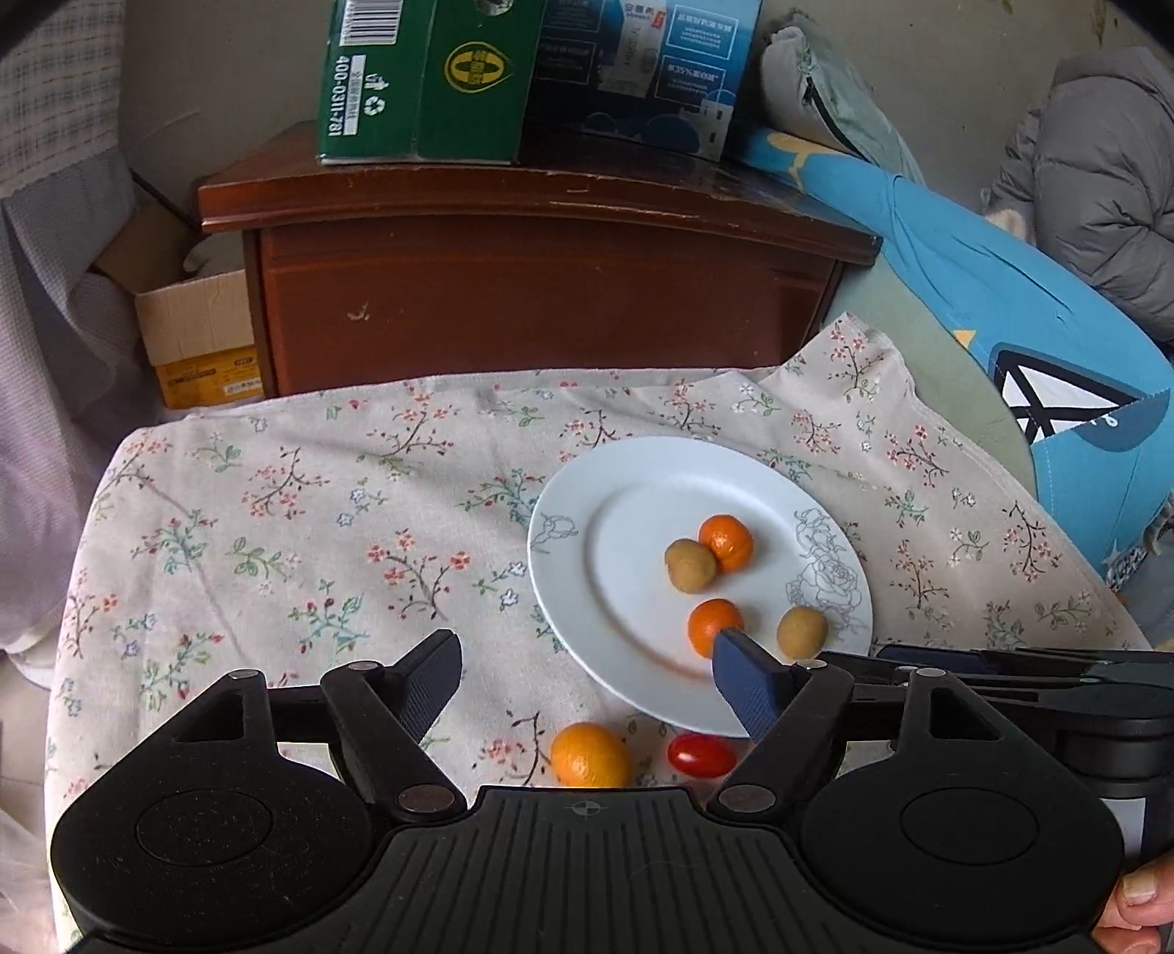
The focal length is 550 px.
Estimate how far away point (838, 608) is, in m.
0.291
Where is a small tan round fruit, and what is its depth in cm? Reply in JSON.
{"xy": [690, 564], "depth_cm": 27.6}
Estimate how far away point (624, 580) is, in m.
0.286
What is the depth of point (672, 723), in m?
0.222
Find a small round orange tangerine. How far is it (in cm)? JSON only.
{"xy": [723, 610], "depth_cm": 25.6}
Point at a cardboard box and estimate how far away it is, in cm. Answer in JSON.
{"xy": [422, 78], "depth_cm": 20.9}
